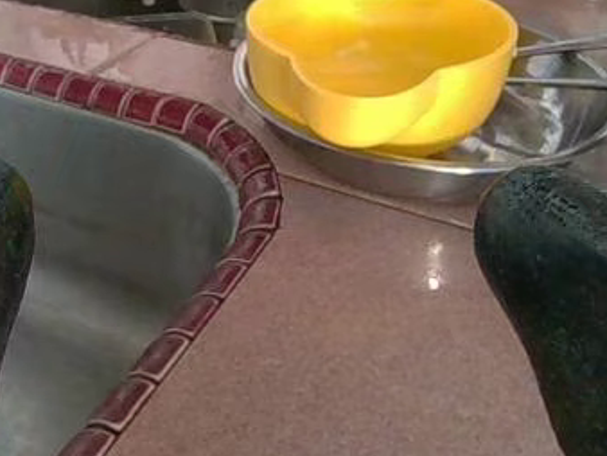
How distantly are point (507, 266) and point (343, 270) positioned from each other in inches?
6.38

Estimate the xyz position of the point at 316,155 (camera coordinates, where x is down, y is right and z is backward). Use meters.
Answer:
(-0.029, 0.005, -0.291)

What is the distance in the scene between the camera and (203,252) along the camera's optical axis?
0.362 meters

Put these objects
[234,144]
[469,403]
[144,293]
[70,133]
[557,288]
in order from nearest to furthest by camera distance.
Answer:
[557,288], [469,403], [234,144], [70,133], [144,293]

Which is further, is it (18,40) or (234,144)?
(18,40)

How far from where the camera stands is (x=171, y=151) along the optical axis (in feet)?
1.150

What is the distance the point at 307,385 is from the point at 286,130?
0.104m

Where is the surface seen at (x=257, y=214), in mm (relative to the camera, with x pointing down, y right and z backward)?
(-5, -19, -288)

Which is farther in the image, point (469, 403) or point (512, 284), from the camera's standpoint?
point (469, 403)

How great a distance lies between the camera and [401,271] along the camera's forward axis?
0.863 feet

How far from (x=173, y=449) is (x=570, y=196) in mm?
138

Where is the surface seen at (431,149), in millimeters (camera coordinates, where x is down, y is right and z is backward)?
(-30, 48, -284)

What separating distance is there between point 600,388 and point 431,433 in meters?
0.134

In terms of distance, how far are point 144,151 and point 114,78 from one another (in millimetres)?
48

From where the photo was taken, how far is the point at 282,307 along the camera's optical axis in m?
0.243

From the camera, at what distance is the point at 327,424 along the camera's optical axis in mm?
208

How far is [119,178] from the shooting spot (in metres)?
0.375

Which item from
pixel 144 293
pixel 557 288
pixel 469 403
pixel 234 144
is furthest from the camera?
pixel 144 293

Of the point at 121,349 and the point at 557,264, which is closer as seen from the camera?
the point at 557,264

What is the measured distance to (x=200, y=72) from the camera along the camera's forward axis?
14.95 inches

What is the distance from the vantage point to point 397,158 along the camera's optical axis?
269mm

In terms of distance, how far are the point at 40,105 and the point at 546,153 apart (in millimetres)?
250

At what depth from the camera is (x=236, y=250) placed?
269mm
